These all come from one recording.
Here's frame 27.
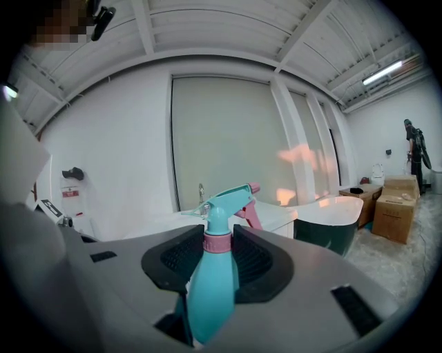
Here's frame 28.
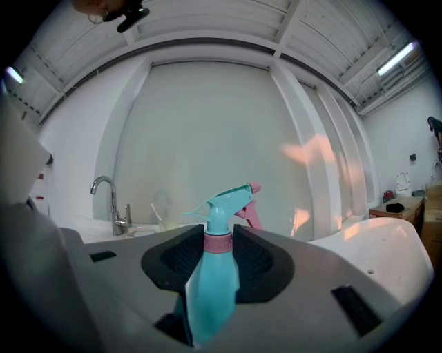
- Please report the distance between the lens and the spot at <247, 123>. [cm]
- About 78.4 cm
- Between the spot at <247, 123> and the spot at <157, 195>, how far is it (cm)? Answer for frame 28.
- About 83.7 cm
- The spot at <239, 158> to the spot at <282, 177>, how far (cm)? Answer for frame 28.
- About 36.8 cm
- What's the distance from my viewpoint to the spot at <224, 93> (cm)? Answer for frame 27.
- About 125.2 cm
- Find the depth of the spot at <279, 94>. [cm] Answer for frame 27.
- About 132.9 cm
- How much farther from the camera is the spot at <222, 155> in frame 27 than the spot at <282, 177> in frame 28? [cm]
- 41.9 cm
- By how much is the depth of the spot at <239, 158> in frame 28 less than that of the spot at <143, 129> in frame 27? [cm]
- 14.1 cm
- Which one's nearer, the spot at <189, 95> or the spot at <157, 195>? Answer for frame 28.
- The spot at <157, 195>
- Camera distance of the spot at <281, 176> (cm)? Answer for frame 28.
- About 73.1 cm
